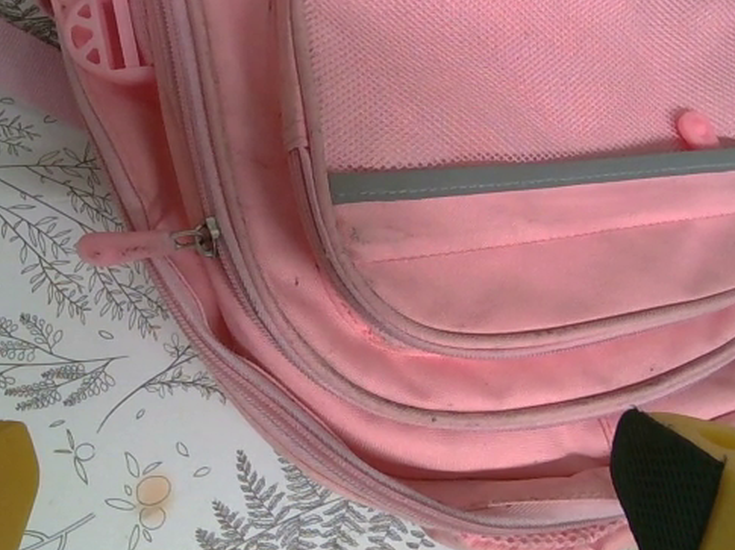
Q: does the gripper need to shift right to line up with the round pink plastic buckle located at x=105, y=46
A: no
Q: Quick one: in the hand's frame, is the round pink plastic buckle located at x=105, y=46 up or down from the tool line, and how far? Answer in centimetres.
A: 4.2 cm up
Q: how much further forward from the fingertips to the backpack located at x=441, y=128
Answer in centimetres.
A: approximately 12.2 cm
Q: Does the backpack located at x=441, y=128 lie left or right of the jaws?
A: right
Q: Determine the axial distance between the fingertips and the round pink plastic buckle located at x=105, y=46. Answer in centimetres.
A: approximately 12.6 cm
